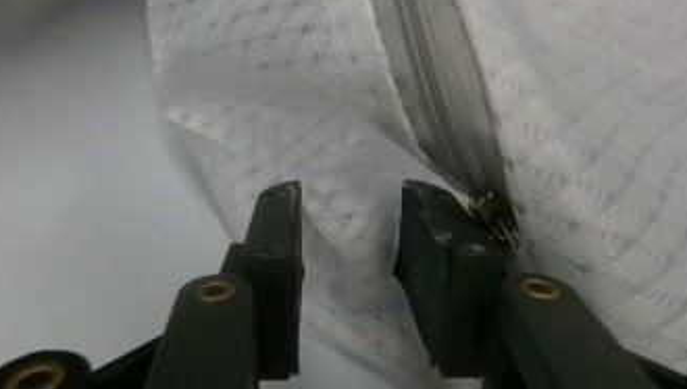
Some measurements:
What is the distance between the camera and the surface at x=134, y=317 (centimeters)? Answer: ~12.9 cm
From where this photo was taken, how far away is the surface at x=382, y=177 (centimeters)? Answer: ~12.3 cm
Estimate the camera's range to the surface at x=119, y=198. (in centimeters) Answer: ~15.0 cm
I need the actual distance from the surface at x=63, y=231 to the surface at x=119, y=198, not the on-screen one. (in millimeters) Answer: ~21 mm
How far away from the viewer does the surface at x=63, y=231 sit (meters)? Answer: ~0.146 m
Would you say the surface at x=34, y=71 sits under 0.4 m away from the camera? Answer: Yes
